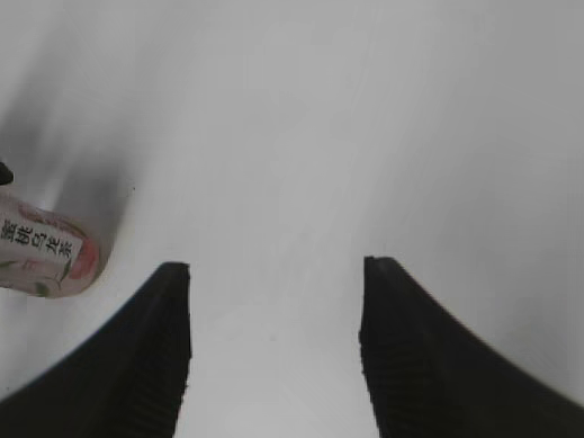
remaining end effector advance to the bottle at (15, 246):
202 mm
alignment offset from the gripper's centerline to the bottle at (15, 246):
157 mm to the left / 102 mm down
